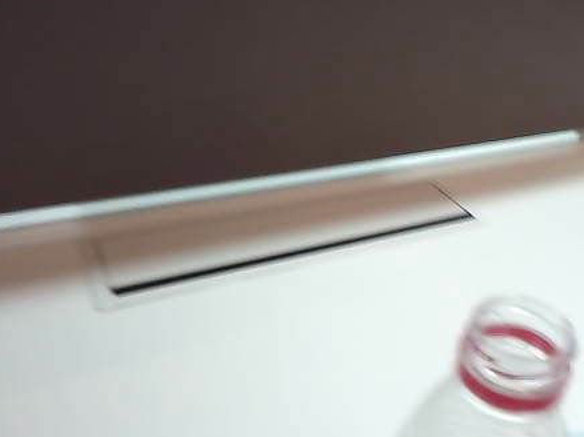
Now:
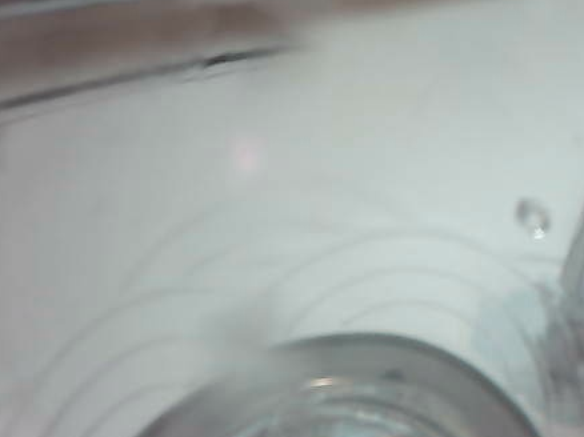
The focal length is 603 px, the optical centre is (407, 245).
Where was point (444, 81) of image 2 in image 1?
[578, 253]
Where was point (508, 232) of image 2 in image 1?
out of view
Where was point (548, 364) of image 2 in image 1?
out of view
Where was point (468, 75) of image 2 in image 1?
out of view
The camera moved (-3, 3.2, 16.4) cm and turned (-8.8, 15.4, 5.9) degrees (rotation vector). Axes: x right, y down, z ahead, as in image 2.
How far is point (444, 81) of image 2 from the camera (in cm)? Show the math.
In image 1: (578, 253)
Lens distortion: small
With the camera's turn undone = (578, 253) rotated by (8.8, -15.4, -5.9) degrees = (408, 152)
Parallax in y = 152 - 81 = 71 px
Pixels from centre = 152 - 245 = -93 px
Depth = (focal length * move down - pixels from centre * move ahead) / parallax = (603 * 3.2 - (-93) * 16.4) / 71 = (1929.6 - (-1525.2)) / 71 = 3454.8 / 71 = 48.7 cm
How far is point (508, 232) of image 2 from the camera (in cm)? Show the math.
In image 1: out of view, so can't triangulate
Depth ~ 34.2 cm
